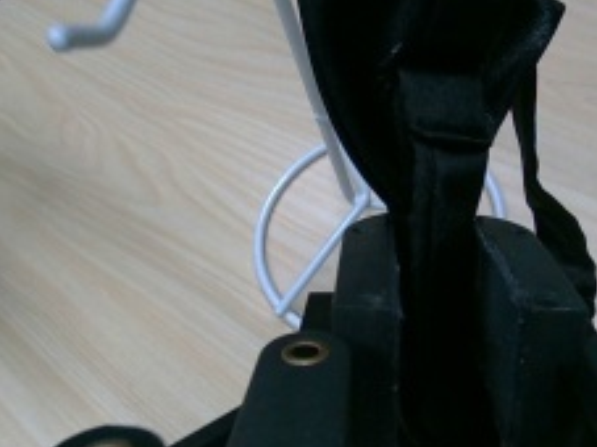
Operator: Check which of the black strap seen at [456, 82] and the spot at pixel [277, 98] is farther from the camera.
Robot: The spot at pixel [277, 98] is more distant.
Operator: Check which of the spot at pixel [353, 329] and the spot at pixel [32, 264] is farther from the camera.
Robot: The spot at pixel [32, 264] is more distant.
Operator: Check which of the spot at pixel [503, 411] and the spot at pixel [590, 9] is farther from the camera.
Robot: The spot at pixel [590, 9] is more distant.
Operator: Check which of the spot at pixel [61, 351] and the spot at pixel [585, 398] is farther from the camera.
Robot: The spot at pixel [61, 351] is more distant.
